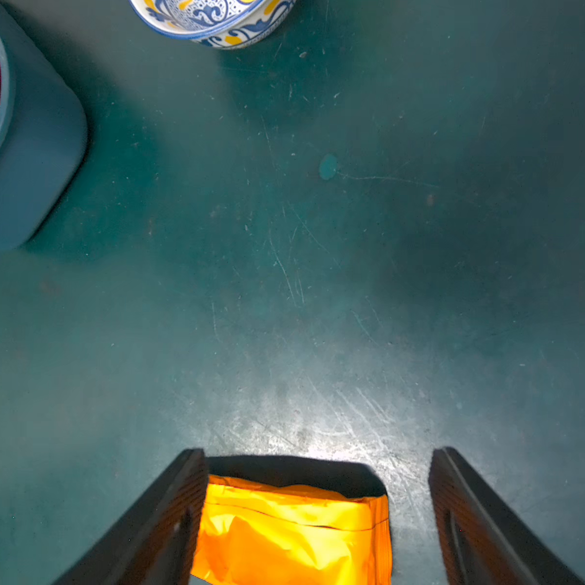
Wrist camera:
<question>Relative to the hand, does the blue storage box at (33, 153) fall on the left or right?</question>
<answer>From the hand's current position, the blue storage box at (33, 153) is to the left.</answer>
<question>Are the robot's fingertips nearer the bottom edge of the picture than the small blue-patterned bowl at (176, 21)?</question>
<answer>Yes.</answer>
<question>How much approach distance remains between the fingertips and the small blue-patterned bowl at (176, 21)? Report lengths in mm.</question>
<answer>The forward distance from the fingertips along the approach axis to the small blue-patterned bowl at (176, 21) is 185 mm.</answer>
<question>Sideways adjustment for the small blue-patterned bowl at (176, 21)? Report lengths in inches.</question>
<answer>Compared with the fingertips, the small blue-patterned bowl at (176, 21) sits off to the side by 3.2 in left.</answer>
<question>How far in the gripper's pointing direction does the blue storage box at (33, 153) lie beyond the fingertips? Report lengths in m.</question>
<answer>Counting only the direction the gripper points, the blue storage box at (33, 153) is ahead of the jaw tips by 0.182 m.</answer>
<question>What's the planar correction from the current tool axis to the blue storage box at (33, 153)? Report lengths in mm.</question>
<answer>To line the gripper up with the blue storage box at (33, 153) in its own frame, it should move 194 mm left and 65 mm up.</answer>
